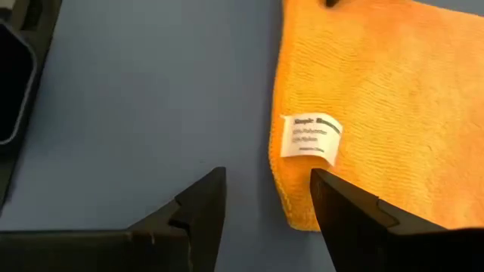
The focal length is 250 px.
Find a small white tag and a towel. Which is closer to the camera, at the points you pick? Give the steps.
Small white tag: at (313, 129), depth ≈ 10.9 cm
Towel: at (380, 67), depth ≈ 13.6 cm
Depths: 10.9 < 13.6
Closer: small white tag
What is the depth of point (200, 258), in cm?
6.7
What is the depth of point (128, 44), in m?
0.113
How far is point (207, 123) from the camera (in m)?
0.107
